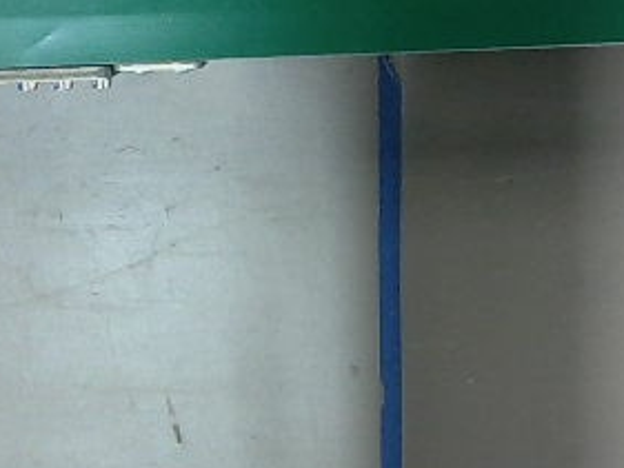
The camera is forty-five centimetres above the table.
